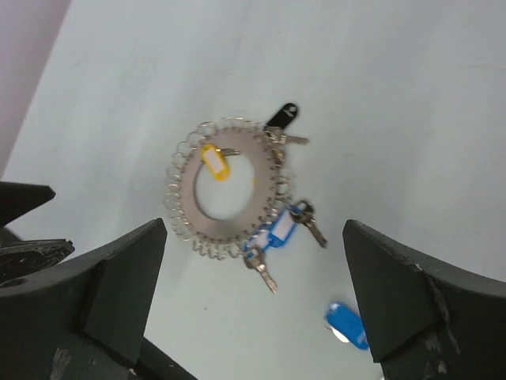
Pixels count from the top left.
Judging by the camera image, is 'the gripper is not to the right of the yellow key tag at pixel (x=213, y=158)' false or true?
false

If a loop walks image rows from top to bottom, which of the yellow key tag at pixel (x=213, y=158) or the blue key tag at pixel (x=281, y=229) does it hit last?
the blue key tag

